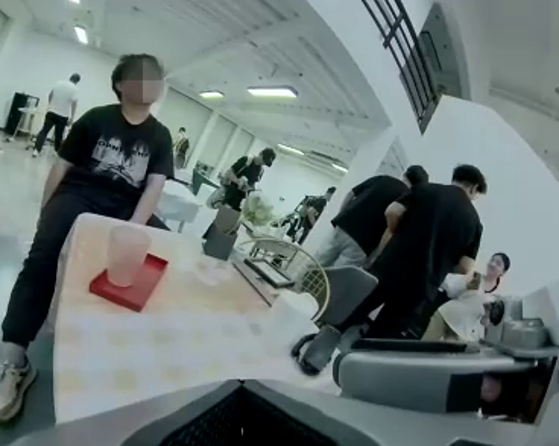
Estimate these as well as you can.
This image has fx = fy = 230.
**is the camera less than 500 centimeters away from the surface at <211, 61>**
Yep

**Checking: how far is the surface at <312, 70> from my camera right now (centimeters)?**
Looks like 300.8 centimeters.

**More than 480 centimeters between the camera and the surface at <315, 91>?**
Nope

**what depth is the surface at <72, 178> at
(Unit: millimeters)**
The camera is 742 millimeters from the surface at <72, 178>.

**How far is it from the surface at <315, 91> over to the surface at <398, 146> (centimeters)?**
Around 151.9 centimeters.

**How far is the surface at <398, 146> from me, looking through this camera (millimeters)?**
That's 3227 millimeters.

